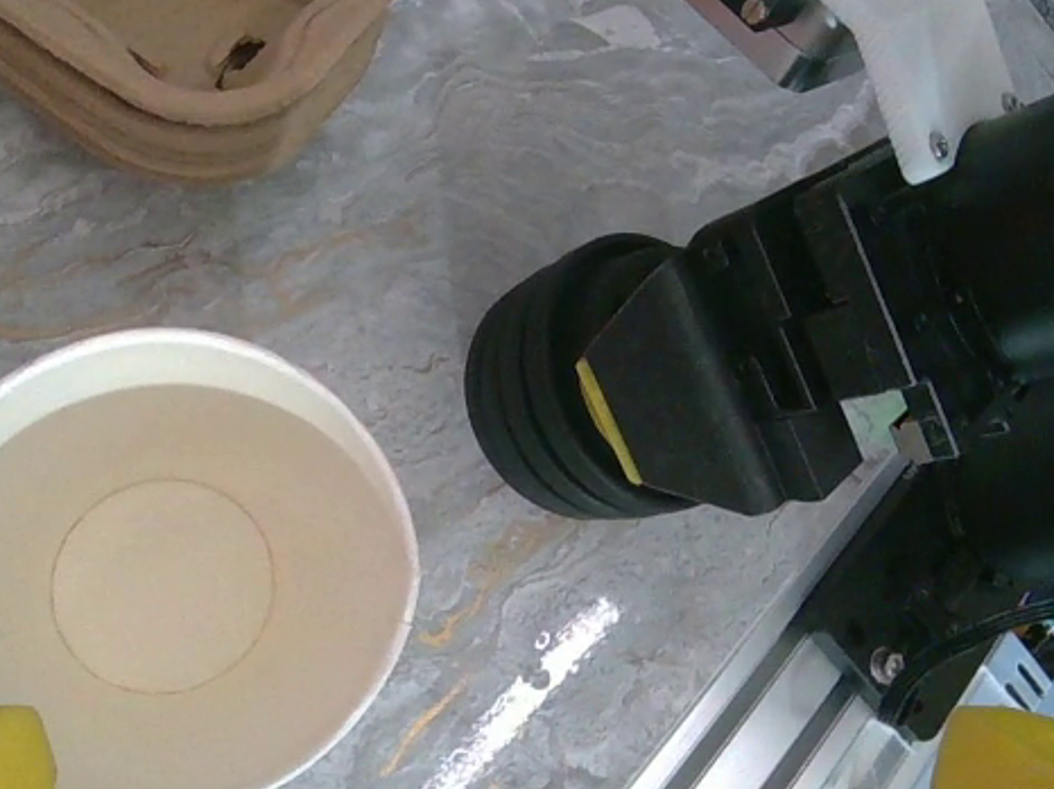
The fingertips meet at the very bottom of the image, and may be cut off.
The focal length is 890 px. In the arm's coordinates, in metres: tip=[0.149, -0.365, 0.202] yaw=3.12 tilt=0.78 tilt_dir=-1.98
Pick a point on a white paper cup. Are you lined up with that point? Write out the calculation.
White paper cup: at (154, 545)
Going straight down, the gripper lands at: (344, 715)
Offset right in the image ≈ -0.036 m
Offset up in the image ≈ 0.042 m
Image right, in the arm's axes = (cos(yaw), sin(yaw)) = (cos(3.12), sin(3.12)) = (-1.000, 0.022)
Image up, in the arm's axes = (-sin(yaw), cos(yaw)) = (-0.022, -1.000)
Move = offset right × image right + offset up × image up = -0.036 × (-1.000, 0.022) + 0.042 × (-0.022, -1.000) = (0.035, -0.043) m
Goal = tip + move = (0.149, -0.365) + (0.035, -0.043) = (0.184, -0.408) m
Distance to move = √(0.035² + (-0.043)²) = 0.055 m
Lined up (within 0.02 m)? 0.055 ≥ 0.02, so no
